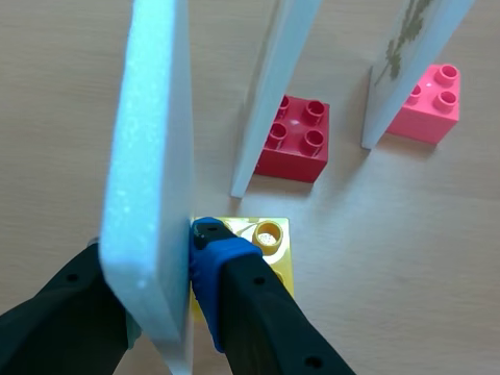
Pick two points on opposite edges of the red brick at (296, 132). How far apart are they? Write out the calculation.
Real span ≈ 3.8 cm
Opposite edges: (288, 180), (302, 97)
Span in the image = √((302 − 288)² + (180 − 97)²) = 84 px
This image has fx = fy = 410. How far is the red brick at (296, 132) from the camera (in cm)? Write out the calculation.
Depth = focal length × real span ÷ span in the image = 410 × 3.8 ÷ 84 = 18.5 cm
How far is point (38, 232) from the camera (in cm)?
18.2
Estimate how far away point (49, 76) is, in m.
0.217
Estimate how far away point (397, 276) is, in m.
0.184
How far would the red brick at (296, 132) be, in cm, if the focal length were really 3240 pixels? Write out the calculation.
Depth = focal length × real span ÷ span in the image = 3240 × 3.8 ÷ 84 = 146.6 cm
